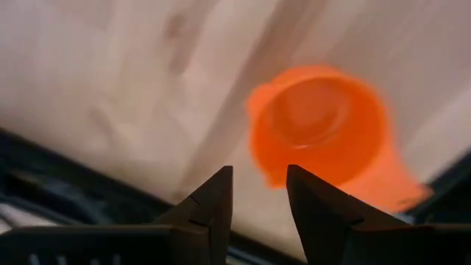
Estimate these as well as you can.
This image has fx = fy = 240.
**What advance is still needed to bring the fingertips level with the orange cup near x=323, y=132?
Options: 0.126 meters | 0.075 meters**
0.075 meters

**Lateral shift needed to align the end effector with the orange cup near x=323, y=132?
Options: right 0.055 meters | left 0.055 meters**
right 0.055 meters

